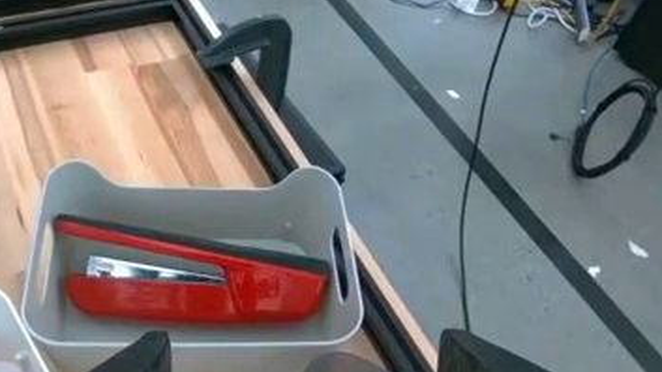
the red stapler at (205, 292) along-axis offset from the fingertips (cm)	27.2
the red stapler at (205, 292) lateral position vs fingertips (cm)	left by 4.4
